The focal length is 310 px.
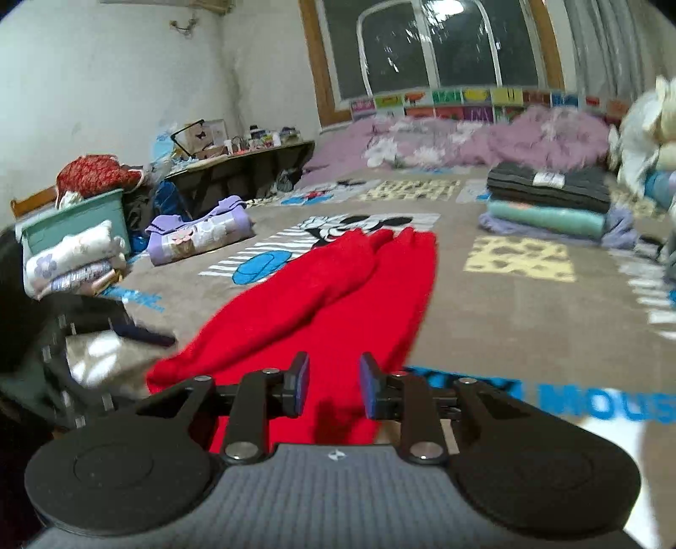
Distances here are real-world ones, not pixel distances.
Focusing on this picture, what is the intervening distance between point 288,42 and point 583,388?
2425 millimetres

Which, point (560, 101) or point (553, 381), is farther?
point (560, 101)

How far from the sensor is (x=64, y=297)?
154 millimetres

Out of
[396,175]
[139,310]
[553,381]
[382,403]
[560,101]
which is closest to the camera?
[382,403]

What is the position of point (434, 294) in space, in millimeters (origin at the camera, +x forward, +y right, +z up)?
(298, 99, -10)

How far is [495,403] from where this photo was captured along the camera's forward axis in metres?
0.07

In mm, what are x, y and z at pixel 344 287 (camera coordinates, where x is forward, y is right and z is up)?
(295, 10, -3)

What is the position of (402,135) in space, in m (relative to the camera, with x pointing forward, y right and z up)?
(1.342, 0.324, 0.703)

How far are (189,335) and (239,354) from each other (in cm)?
6.7

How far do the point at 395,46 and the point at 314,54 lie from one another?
561mm

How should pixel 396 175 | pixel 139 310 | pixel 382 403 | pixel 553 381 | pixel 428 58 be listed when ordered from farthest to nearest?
pixel 428 58, pixel 396 175, pixel 139 310, pixel 553 381, pixel 382 403

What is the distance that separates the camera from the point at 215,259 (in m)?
0.41

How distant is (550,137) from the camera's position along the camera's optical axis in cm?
112.9

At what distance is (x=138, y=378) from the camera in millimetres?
207

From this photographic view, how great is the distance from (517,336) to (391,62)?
189.9 centimetres

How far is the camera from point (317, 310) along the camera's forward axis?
27.6cm

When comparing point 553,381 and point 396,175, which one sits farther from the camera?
point 396,175

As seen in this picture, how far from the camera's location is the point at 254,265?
380 millimetres

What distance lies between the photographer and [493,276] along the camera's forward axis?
1.057 ft

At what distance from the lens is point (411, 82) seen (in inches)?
60.22

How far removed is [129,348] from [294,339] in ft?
0.52

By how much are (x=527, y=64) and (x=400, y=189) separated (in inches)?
53.46

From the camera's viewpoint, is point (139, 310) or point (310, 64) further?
point (310, 64)
